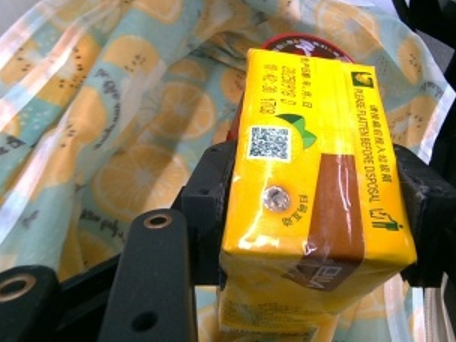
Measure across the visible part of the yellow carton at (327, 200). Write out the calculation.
True size ≈ 3.9 cm
Endpoints: (231, 187), (404, 211)
Size in pixels = sqrt((404 - 231)^2 + (211 - 187)^2) = 175 px
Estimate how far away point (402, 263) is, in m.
0.07
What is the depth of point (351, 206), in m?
0.07
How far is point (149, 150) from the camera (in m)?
0.20
